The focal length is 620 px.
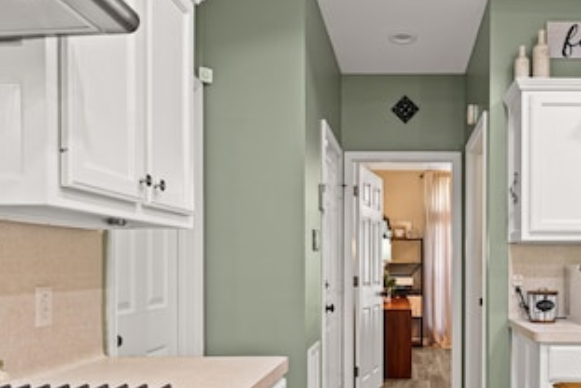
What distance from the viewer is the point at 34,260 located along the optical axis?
192 cm

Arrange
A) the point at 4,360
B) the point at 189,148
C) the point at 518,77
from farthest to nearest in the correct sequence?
the point at 518,77
the point at 189,148
the point at 4,360

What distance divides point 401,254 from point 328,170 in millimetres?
4948

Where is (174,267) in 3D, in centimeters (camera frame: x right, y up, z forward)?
(-55, -37, 313)

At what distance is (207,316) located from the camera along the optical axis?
10.6 feet

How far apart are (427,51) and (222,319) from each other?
261 centimetres

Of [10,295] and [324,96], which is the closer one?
[10,295]

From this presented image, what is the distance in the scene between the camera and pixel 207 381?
1697 millimetres

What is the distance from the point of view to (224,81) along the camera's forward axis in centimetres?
337

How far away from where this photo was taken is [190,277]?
127 inches

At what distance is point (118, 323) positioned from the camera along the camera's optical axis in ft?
8.03

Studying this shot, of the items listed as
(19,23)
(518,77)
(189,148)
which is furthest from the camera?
(518,77)

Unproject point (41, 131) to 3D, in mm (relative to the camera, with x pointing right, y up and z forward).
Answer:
(-494, 118, 1410)

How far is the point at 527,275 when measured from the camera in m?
3.37

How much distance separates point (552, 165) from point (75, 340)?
238 cm

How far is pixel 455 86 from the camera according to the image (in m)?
5.12

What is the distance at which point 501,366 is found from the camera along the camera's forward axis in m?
3.34

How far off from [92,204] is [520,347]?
241 cm

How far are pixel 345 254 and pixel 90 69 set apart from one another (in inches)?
142

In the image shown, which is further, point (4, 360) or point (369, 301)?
point (369, 301)

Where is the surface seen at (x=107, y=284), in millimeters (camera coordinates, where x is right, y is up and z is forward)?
(-631, -329, 2322)

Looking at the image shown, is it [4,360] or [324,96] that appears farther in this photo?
[324,96]

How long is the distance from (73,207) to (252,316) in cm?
184
